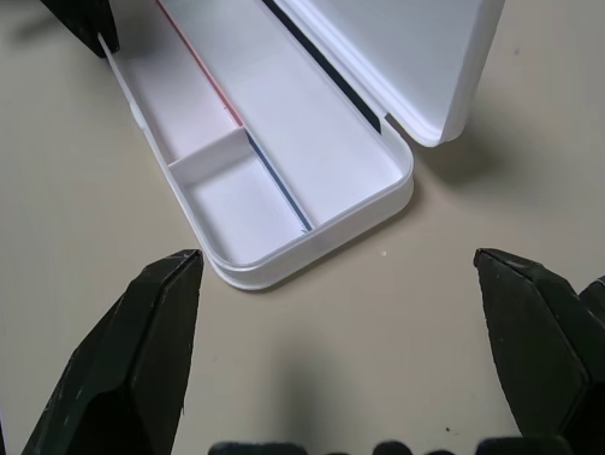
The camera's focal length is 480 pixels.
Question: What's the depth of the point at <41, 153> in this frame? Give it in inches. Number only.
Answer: 9.1

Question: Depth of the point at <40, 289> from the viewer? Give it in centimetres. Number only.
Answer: 19.1

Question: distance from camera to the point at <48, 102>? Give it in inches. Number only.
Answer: 9.8

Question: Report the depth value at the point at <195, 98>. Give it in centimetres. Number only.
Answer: 23.0

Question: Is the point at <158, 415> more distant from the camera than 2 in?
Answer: Yes.

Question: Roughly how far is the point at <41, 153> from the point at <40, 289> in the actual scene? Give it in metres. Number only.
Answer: 0.076

